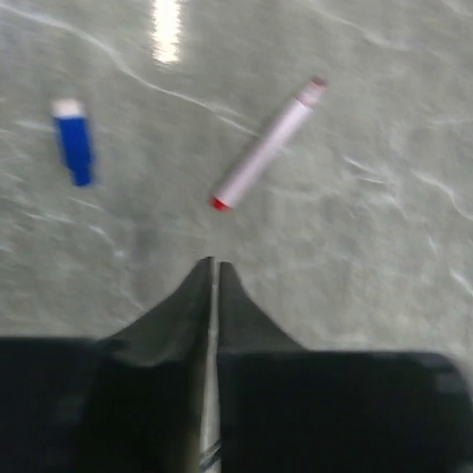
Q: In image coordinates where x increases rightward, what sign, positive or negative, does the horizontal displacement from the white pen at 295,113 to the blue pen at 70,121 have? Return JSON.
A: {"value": "negative"}
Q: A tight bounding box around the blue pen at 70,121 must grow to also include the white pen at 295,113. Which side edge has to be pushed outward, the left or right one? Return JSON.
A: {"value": "right"}
